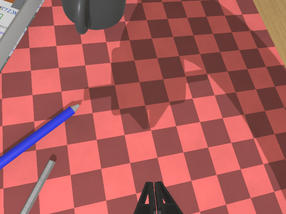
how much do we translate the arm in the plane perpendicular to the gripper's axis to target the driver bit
left 0.106 m and down 0.022 m
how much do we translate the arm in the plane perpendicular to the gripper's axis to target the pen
left 0.130 m and up 0.008 m
